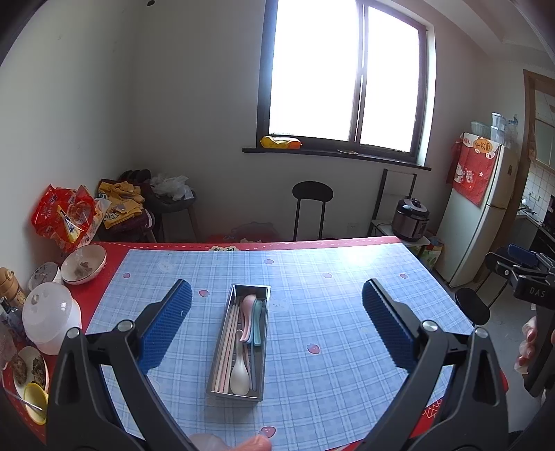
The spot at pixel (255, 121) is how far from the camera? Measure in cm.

118.5 cm, roughly.

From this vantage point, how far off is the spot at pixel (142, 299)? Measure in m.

The camera is 0.460 m from the spot at pixel (142, 299).

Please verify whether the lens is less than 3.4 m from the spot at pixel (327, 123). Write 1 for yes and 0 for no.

1

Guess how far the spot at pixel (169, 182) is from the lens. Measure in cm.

106.1 cm.

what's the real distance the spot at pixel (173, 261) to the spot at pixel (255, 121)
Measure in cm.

They're about 95.2 cm apart.

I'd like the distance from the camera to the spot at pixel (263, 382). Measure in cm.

Maybe 29.3 cm.

